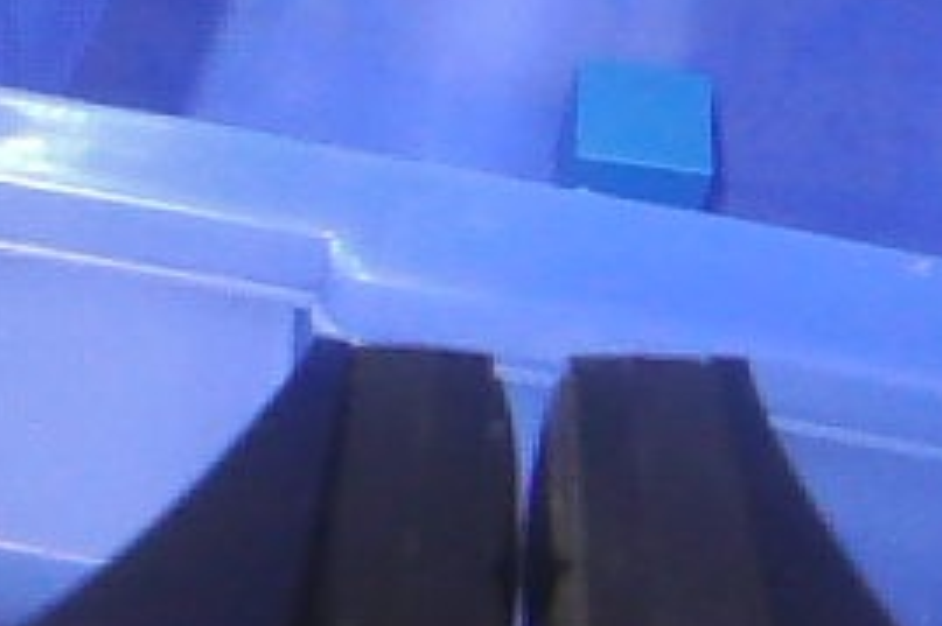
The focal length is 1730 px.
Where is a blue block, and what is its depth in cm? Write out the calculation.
Position in the image: (639, 141)
Edges: (573, 120), (711, 142)
Span in pixels = √((711 − 573)² + (142 − 120)²) = 140 px
Actual span ≈ 3.5 cm
Depth = focal length × actual span ÷ span in pixels = 1730 × 3.5 ÷ 140 = 43.2 cm
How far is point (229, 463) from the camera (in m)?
0.10
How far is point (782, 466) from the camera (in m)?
0.10
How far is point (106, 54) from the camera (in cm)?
47.2
